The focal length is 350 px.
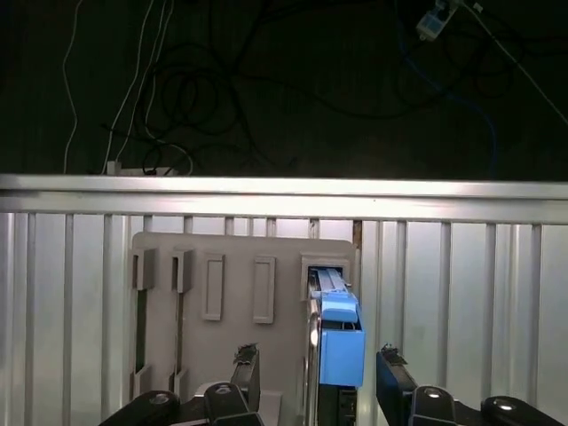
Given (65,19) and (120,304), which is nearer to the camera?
(120,304)

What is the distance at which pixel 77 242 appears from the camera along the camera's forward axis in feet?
1.114

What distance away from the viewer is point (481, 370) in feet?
1.036

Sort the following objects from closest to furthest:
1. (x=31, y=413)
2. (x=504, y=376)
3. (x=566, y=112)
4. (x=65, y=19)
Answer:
(x=504, y=376) < (x=31, y=413) < (x=566, y=112) < (x=65, y=19)

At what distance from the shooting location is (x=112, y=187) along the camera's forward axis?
0.337 meters

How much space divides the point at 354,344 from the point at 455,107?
3.824 ft

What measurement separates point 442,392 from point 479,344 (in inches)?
10.05

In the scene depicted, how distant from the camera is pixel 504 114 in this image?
3.657 feet

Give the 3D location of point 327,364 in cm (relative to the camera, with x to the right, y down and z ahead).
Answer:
(2.1, 7.0, 16.6)

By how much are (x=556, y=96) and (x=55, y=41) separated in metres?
1.704

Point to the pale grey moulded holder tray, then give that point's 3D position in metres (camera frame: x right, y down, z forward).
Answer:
(214, 258), at (-0.062, 0.037, 0.314)

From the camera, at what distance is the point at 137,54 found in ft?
3.960

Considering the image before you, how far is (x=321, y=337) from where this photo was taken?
16.7cm

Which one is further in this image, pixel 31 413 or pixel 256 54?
pixel 256 54

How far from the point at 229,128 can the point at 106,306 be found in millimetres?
919

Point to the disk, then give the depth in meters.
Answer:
(337, 343), 0.166 meters

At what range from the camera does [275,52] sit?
3.803 feet

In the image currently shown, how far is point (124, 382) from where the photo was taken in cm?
31.2

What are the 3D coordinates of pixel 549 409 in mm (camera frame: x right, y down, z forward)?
(238, 172, 312)
